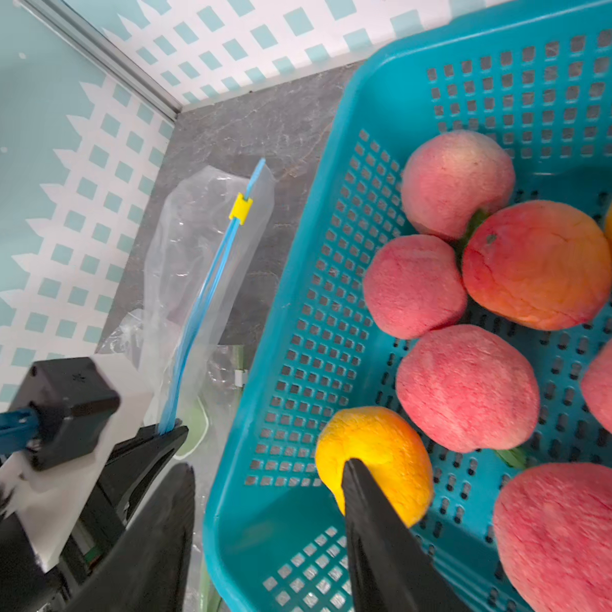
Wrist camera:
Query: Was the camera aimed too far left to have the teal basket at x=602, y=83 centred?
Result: yes
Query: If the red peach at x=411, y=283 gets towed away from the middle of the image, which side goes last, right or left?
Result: left
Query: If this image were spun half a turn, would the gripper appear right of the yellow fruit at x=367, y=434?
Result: yes
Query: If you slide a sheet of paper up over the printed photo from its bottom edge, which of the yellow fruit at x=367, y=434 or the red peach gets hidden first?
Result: the yellow fruit
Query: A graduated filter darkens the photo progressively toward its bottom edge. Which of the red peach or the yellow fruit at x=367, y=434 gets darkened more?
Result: the yellow fruit
